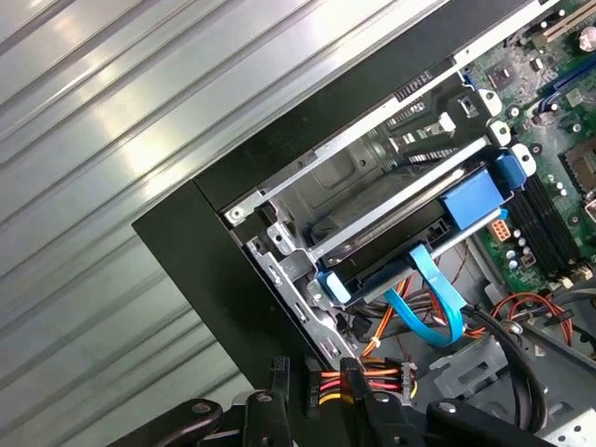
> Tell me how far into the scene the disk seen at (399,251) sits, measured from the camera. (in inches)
7.5 in.
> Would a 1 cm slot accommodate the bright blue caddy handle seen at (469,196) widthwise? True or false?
False.
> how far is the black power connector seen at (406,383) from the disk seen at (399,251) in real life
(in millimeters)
64 mm.
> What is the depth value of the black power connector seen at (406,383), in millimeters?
177 mm.
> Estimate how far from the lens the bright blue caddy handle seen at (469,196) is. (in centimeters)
18.5 cm.
